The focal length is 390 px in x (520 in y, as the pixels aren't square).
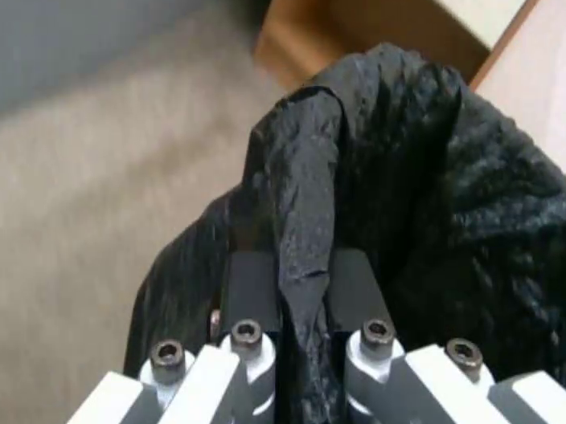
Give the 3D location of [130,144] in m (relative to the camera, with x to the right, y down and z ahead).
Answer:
(-0.220, -0.073, 0.557)

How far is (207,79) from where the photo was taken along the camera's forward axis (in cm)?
73.0

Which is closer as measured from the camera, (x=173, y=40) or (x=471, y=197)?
(x=471, y=197)

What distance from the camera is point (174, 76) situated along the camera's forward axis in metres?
0.687

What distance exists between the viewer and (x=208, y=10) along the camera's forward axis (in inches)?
33.52

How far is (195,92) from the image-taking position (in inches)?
27.28

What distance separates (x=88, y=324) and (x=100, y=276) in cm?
4.8

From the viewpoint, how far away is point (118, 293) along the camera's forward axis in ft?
1.414

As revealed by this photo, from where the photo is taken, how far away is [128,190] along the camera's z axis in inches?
20.14

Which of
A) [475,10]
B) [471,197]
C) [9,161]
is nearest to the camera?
[471,197]

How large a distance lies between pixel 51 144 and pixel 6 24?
11.2 centimetres

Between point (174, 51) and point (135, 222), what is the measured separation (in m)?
0.325

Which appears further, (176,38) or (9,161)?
(176,38)

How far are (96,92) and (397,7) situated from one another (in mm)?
713

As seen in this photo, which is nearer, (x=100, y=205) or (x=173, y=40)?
(x=100, y=205)

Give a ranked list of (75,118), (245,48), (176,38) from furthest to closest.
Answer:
(245,48)
(176,38)
(75,118)

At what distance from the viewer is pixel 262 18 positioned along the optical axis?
0.938 metres

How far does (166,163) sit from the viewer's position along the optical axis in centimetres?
57.1

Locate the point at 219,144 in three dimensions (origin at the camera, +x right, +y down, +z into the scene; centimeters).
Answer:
(-10.7, -8.4, 65.6)

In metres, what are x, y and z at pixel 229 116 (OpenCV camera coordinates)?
(-0.097, -0.127, 0.707)

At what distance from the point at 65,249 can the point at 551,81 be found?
1.009 meters

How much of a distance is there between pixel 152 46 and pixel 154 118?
146 millimetres

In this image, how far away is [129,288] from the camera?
440 millimetres
